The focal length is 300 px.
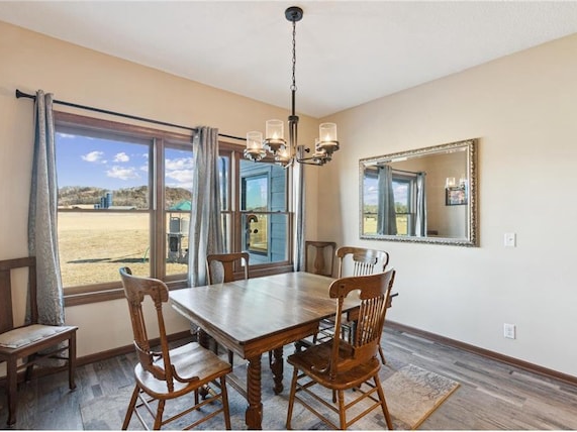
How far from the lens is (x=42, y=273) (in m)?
2.41

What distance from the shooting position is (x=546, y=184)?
261 cm

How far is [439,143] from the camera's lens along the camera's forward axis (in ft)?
10.8

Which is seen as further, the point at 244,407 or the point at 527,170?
the point at 527,170

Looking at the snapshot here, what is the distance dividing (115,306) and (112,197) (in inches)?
41.2

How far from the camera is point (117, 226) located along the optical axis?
2978 millimetres

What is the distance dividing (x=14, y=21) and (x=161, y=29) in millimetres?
1102

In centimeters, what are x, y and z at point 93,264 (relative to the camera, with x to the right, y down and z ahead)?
(-183, 46, 284)

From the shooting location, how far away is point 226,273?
290 centimetres

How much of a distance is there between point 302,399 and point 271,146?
1.84m

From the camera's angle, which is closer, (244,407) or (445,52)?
(244,407)

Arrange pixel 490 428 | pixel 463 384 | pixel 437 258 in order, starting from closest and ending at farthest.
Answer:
1. pixel 490 428
2. pixel 463 384
3. pixel 437 258

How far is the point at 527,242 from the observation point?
2.69m

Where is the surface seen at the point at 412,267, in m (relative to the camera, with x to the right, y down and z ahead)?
(1.43, 0.60, 3.51)

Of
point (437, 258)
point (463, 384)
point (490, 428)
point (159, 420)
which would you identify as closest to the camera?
point (159, 420)

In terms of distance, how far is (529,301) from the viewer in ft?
8.82

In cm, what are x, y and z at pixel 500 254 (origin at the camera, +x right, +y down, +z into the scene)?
(198, 36, 285)

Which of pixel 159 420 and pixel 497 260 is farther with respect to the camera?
pixel 497 260

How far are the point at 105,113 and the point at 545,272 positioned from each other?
13.5ft

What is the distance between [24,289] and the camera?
244 centimetres

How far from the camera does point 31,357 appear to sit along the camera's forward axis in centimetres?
232

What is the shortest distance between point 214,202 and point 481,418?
2.88 metres

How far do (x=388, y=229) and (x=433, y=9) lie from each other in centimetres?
228
